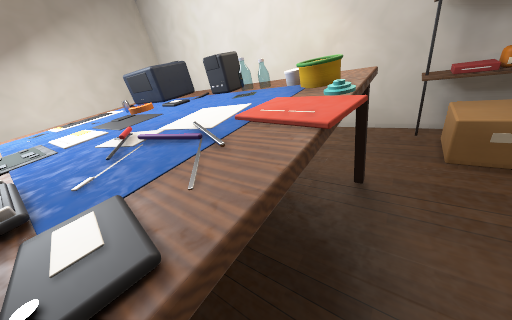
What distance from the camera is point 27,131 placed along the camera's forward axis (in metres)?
2.46

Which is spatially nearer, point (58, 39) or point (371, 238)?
point (371, 238)

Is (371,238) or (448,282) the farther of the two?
(371,238)

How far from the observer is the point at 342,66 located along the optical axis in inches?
78.96

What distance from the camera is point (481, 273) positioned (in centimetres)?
76.8

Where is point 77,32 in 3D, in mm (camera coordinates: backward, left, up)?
(-2713, 2471, 1765)

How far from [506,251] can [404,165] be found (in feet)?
2.35

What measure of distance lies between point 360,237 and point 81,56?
3.96 metres

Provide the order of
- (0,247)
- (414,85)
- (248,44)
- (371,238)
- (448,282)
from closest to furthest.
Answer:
(0,247), (448,282), (371,238), (414,85), (248,44)

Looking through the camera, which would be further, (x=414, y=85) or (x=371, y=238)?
(x=414, y=85)

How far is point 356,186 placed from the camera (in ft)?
4.44

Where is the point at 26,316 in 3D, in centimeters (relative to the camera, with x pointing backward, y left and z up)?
(-16.5, 19.3, -13.2)

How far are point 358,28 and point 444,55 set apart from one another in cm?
71.4

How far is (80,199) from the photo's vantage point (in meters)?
0.38

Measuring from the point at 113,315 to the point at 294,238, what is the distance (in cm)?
101.7

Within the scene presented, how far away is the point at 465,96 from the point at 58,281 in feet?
8.13

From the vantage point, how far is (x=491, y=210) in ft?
3.25

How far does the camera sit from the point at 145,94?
1720 mm

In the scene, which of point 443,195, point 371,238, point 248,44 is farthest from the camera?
point 248,44

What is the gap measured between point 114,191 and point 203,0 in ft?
9.96

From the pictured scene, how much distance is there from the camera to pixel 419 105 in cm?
181.1

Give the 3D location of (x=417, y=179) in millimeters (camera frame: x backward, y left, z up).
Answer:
(-1292, -1064, -129)

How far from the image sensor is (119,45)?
3117 millimetres
